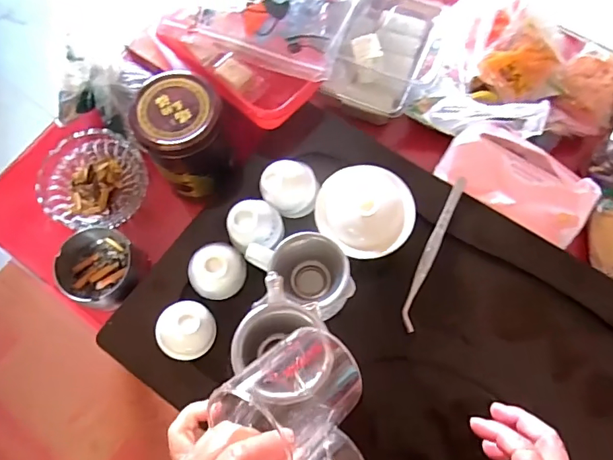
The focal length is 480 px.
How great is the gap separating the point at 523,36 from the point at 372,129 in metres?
0.20

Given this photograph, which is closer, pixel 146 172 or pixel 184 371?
pixel 184 371

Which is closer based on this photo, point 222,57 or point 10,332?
point 222,57

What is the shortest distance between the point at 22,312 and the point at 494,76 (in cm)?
105.3

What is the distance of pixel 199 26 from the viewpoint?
499mm

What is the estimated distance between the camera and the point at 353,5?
1.740 ft

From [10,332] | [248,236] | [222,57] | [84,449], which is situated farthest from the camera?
[10,332]

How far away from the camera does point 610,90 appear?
1.881 feet

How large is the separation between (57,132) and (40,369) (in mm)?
649

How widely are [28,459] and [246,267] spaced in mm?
809

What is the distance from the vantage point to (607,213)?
53.8 centimetres

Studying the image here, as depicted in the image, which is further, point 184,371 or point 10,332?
point 10,332

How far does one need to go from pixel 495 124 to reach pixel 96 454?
0.93 metres

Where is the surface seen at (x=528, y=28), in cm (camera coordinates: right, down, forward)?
(25.5, -23.1, 55.2)

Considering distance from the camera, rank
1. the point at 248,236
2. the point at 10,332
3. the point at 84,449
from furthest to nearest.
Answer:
the point at 10,332 → the point at 84,449 → the point at 248,236

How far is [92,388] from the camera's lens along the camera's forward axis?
97.5cm

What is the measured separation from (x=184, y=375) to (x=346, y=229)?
0.21 metres

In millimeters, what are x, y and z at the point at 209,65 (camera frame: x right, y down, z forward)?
(-108, -183, 527)

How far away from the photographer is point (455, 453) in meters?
0.55

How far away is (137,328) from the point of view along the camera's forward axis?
47.1 centimetres

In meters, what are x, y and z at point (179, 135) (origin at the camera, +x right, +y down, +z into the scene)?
(-0.122, -0.090, 0.453)

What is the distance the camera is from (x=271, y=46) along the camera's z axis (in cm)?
49.7

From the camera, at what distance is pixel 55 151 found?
0.56 meters
